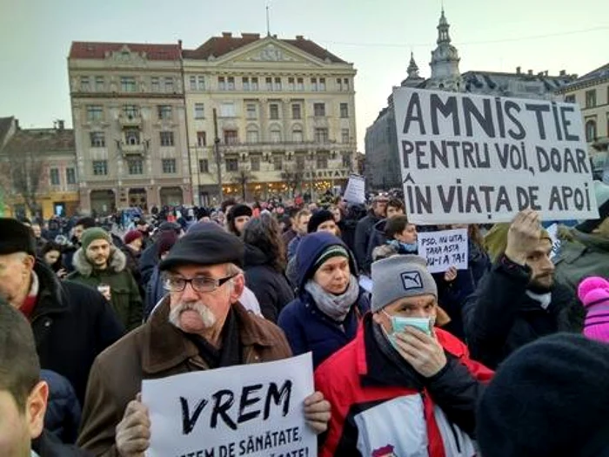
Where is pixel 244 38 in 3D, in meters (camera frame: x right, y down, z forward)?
(-7.85, -24.99, 68.50)

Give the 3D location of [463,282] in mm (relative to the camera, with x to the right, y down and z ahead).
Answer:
(1528, 519, 5004)

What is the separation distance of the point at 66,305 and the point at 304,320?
55.3 inches

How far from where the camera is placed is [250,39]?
6862 centimetres

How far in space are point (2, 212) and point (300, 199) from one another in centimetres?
1941

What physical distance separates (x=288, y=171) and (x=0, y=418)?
63.0m

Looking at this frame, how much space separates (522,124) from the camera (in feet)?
9.47

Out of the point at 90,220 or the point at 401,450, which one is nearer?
the point at 401,450

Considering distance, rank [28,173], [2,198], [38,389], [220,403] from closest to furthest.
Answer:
[38,389], [220,403], [2,198], [28,173]

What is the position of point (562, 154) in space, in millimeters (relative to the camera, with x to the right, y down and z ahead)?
(1452, -416, 2926)

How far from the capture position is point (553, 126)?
294cm

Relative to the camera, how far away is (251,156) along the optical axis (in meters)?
64.5

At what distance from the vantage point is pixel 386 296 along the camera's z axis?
7.56 feet

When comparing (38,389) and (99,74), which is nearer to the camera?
(38,389)

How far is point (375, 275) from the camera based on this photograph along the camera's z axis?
2.45 m

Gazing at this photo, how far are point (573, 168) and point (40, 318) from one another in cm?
311

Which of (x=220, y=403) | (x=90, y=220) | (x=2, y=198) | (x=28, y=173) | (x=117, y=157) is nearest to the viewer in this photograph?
(x=220, y=403)

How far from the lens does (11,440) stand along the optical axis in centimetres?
116

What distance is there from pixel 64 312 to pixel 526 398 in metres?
2.81

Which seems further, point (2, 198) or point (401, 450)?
point (2, 198)

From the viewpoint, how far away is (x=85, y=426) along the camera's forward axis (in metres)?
1.97

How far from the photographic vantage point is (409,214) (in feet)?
8.18

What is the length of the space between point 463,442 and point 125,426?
1.30m
